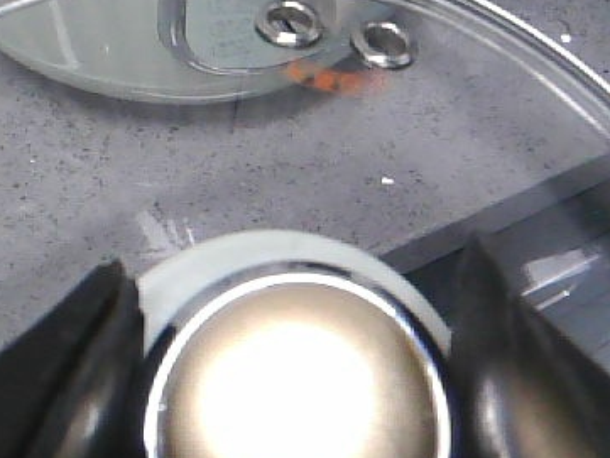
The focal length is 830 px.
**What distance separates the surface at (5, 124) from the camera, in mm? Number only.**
381

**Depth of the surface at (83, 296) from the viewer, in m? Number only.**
0.107

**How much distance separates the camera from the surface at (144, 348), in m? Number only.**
0.113

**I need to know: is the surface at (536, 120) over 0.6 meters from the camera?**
No.

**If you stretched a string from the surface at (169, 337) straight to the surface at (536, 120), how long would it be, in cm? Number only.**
33.5

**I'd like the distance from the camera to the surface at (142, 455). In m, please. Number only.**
0.104

